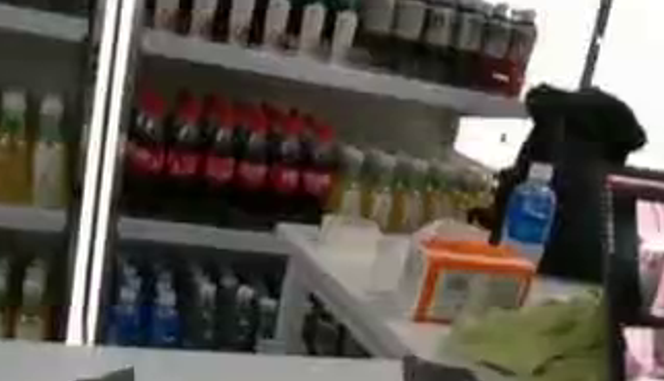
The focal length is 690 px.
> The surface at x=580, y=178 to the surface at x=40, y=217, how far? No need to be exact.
100 cm.
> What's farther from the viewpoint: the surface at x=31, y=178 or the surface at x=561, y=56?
The surface at x=561, y=56.
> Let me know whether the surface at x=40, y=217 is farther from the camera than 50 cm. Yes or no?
Yes.
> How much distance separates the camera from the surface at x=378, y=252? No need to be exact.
117 cm.
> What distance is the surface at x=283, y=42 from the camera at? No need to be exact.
142 cm.
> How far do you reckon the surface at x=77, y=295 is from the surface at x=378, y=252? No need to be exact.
54 cm.
